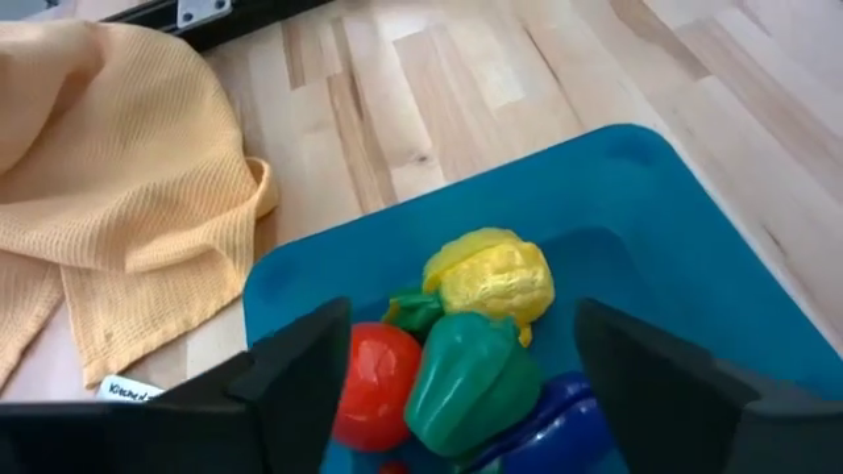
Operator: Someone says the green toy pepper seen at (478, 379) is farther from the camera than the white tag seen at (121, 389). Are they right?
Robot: no
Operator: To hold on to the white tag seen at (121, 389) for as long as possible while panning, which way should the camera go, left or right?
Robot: left
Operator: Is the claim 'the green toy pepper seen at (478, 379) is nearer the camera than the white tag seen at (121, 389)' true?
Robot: yes
